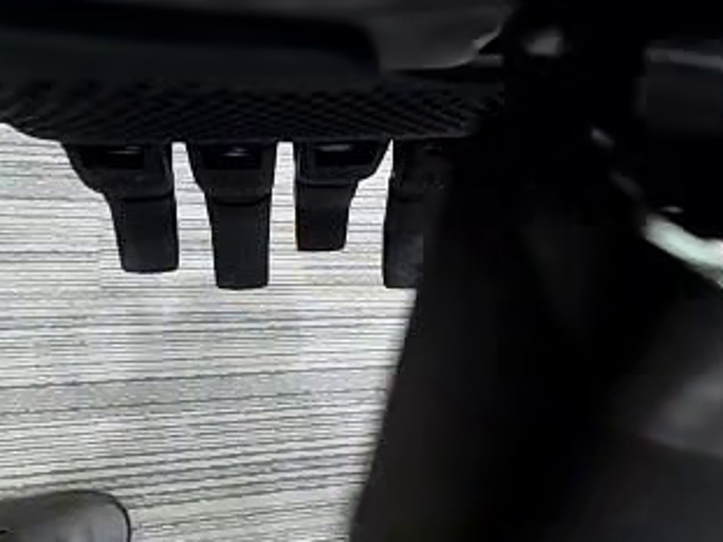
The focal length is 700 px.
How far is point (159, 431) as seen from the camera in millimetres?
600

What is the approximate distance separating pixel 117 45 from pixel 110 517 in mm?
553

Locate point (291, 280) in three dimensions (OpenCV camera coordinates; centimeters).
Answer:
(-6.7, 0.8, 66.2)

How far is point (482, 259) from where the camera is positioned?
70mm

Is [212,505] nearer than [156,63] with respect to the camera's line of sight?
No

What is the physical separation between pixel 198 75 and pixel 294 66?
0.40 inches

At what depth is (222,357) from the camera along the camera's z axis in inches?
24.71

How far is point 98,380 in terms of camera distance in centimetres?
58.8

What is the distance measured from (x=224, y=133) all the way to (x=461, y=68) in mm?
36

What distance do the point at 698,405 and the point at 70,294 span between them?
60.0 cm

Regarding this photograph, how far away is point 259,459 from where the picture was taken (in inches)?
24.71

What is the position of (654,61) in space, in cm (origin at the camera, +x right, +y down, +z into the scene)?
(2.7, -1.9, 6.5)

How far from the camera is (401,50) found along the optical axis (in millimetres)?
65

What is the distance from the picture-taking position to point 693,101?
0.218ft

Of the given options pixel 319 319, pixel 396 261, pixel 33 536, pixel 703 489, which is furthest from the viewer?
pixel 319 319

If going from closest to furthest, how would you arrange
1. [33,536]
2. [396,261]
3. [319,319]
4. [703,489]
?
[703,489] < [396,261] < [33,536] < [319,319]

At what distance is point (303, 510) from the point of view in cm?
63.6

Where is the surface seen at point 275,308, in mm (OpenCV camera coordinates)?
(-81, 34, 653)

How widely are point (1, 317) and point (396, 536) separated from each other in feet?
1.892

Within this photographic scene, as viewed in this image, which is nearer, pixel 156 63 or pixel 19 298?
pixel 156 63

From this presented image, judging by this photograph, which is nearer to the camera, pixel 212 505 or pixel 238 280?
pixel 238 280

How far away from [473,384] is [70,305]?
57.9 cm

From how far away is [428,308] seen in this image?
0.248ft
